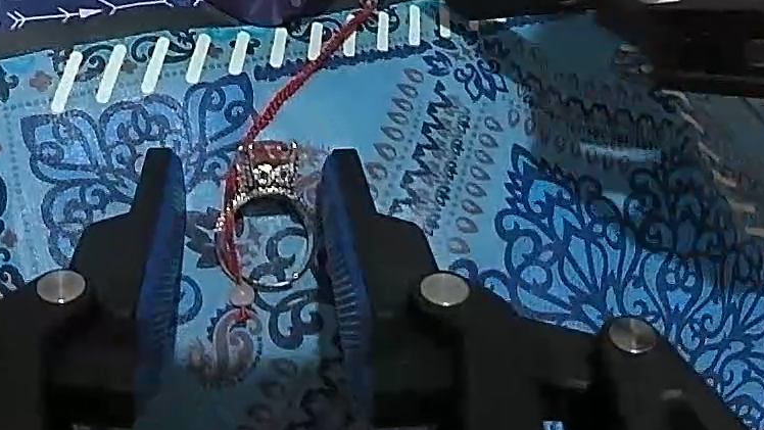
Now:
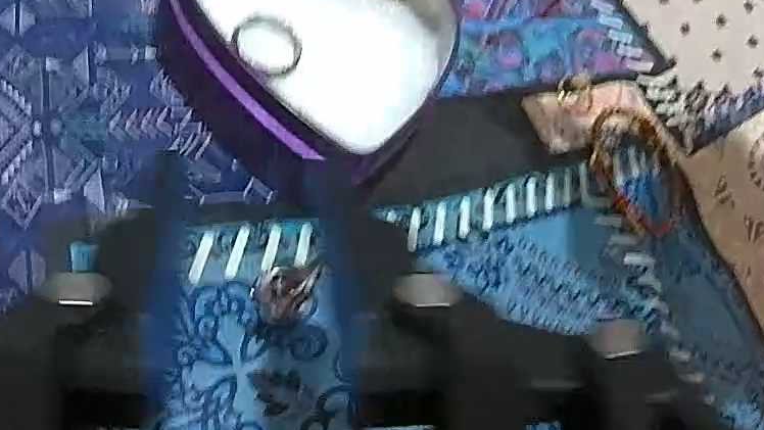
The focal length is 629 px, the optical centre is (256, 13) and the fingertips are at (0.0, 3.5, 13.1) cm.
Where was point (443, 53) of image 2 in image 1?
out of view
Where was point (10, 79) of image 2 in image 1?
out of view
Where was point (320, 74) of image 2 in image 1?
out of view
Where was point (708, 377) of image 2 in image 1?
[762, 209]
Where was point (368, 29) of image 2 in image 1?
out of view
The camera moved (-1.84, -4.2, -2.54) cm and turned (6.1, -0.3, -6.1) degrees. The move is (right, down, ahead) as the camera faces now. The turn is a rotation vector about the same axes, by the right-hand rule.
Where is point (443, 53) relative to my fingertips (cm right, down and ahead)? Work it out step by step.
Same point in image 1: out of view, so can't triangulate
Depth by eye ≈ 20.2 cm
Right of the camera ≈ 6.2 cm
Down from the camera ≈ 1.3 cm
From the fingertips = (right, down, depth) - fingertips = (6.2, 1.3, 20.2) - (0.0, 3.5, 13.1) = (6.2, -2.2, 7.1) cm
Is that point where the fingertips would close? no
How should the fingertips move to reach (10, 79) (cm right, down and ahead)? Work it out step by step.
Same point in image 1: out of view, so can't triangulate
Depth by eye ≈ 18.5 cm
Right of the camera ≈ -7.7 cm
Down from the camera ≈ 2.1 cm
From the fingertips = (right, down, depth) - fingertips = (-7.7, 2.1, 18.5) - (0.0, 3.5, 13.1) = (-7.7, -1.4, 5.4) cm
Is that point where the fingertips would close? no
